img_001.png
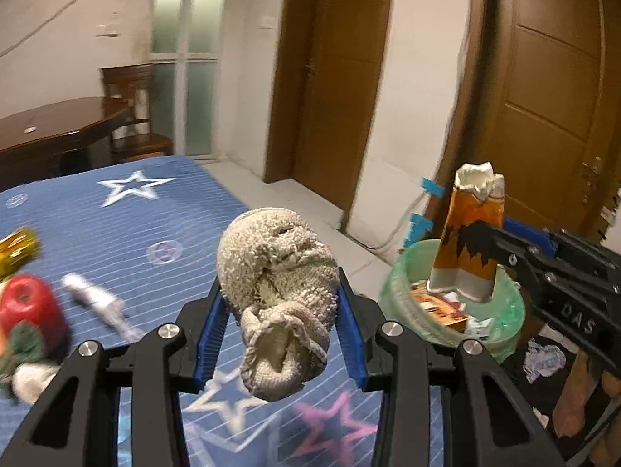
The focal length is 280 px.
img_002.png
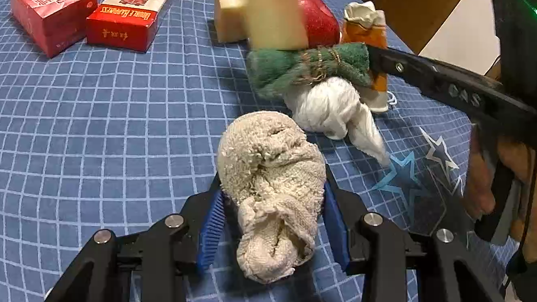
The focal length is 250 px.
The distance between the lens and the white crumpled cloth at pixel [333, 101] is 0.136 m.
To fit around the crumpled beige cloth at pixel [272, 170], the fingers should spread 0.036 m.
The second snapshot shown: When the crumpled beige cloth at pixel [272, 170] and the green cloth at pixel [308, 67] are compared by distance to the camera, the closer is the crumpled beige cloth.
